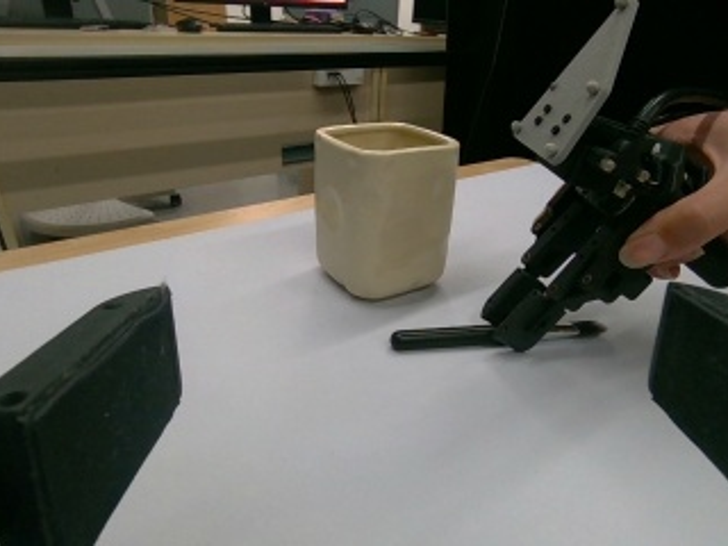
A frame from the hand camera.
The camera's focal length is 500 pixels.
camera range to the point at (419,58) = 56.3 in.
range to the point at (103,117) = 51.2 in.
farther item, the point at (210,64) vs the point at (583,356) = The point at (210,64).
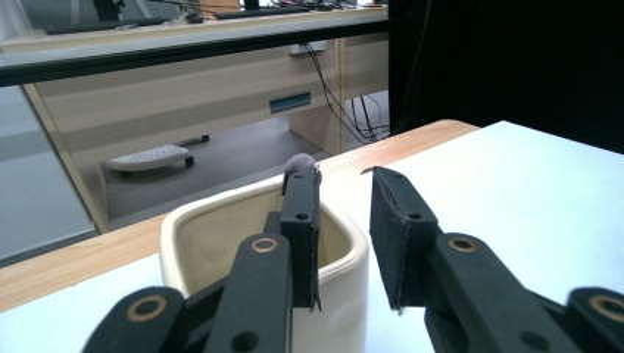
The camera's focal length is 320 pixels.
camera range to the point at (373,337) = 8.3 in.
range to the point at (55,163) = 43.2 in.
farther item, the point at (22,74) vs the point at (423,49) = The point at (423,49).
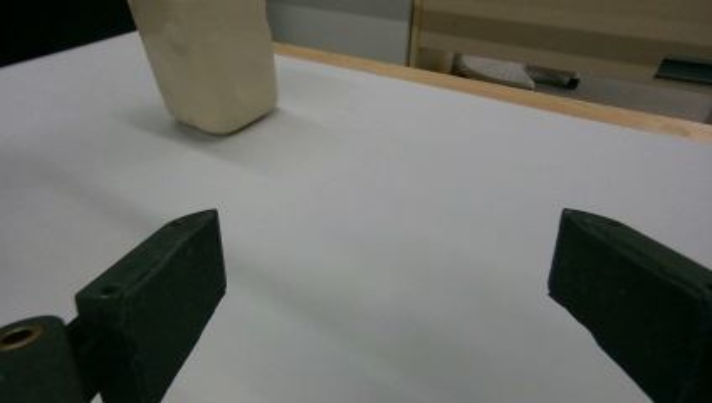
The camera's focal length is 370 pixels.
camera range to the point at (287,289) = 7.4 in.
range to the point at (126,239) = 8.5 in.
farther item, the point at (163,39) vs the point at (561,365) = The point at (163,39).
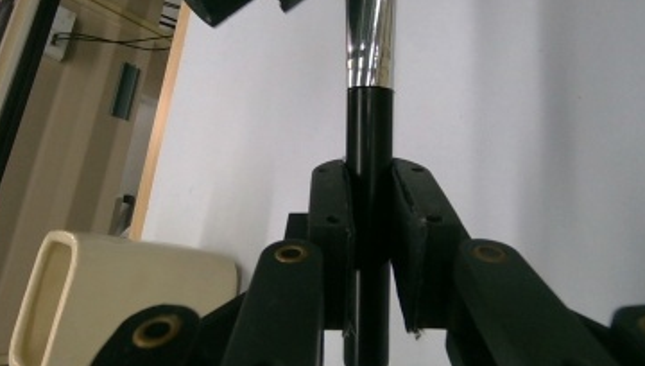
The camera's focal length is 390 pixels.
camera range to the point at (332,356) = 8.3 in.
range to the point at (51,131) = 49.8 in.
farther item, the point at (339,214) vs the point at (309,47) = The point at (309,47).
